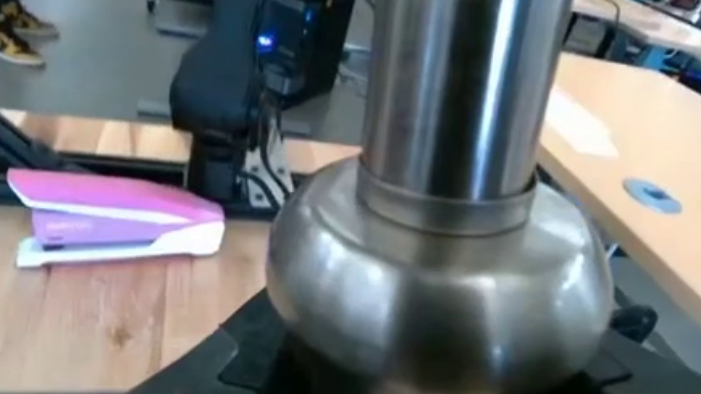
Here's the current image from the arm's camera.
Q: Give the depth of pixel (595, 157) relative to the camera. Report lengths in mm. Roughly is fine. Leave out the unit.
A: 745
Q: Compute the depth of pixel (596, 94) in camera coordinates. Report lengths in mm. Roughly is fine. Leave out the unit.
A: 1013
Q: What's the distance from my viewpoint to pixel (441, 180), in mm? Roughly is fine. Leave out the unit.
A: 61
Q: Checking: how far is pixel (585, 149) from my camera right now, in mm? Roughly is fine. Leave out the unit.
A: 761
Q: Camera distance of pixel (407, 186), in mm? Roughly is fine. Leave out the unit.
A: 63
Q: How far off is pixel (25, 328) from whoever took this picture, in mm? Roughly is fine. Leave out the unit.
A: 375
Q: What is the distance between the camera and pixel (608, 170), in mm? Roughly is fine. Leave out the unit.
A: 718
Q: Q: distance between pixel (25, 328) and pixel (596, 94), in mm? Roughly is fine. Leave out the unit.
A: 1002
